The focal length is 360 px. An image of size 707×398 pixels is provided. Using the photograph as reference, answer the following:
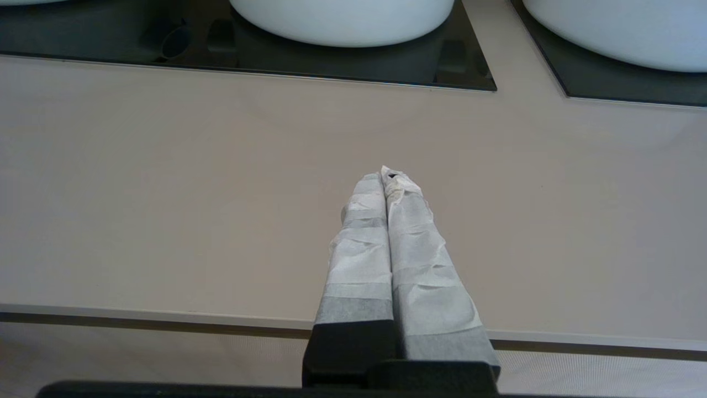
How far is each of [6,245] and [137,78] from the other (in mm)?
203

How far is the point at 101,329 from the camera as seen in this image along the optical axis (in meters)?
0.229

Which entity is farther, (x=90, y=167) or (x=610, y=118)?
(x=610, y=118)

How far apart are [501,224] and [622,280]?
0.092 meters

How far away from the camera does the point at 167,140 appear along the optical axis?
32.3 cm

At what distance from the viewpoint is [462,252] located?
26.6 cm

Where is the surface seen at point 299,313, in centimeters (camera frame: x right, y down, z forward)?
(-3.7, 7.4, 23.3)

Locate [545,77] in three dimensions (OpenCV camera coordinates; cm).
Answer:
(22.0, -14.2, 41.0)

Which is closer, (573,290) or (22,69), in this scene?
(573,290)

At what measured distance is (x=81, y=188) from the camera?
28.6 centimetres

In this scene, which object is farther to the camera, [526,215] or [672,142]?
[672,142]

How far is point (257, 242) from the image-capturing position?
0.863ft

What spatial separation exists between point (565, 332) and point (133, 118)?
1.320 feet

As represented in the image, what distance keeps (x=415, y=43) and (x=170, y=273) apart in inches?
14.44

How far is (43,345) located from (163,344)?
0.079m

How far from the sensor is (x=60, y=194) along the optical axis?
28.1cm

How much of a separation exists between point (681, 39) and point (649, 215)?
0.717 feet

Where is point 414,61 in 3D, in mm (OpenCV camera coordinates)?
(68, -161, 411)

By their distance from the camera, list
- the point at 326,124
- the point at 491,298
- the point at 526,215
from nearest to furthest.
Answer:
the point at 491,298 < the point at 526,215 < the point at 326,124

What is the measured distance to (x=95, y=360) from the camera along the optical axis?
23.9 cm

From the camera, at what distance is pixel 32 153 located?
306 millimetres

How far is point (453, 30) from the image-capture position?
46.0 centimetres

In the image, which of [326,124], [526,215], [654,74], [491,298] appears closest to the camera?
[491,298]
